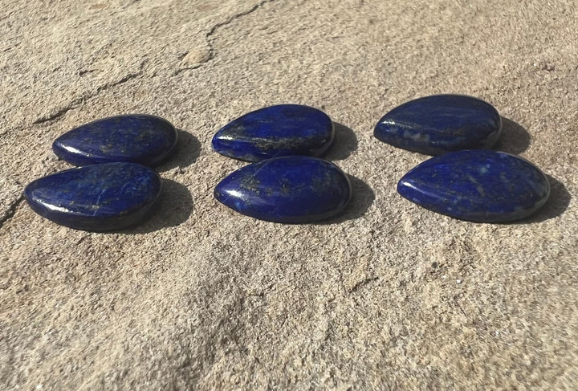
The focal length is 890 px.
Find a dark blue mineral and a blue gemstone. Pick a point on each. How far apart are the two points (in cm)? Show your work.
Dark blue mineral: at (286, 189), depth ≈ 18.2 cm
Blue gemstone: at (478, 186), depth ≈ 18.1 cm
Gap in the image plane ≈ 3.9 cm
Depth gap = 18.2 - 18.1 = 0.1 cm
Straight-line distance = sqrt(gap in the image plane^2 + depth gap^2) = sqrt(3.9^2 + 0.1^2) = 3.9 cm
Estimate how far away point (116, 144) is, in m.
0.20
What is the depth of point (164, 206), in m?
0.19
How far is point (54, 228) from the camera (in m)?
0.19
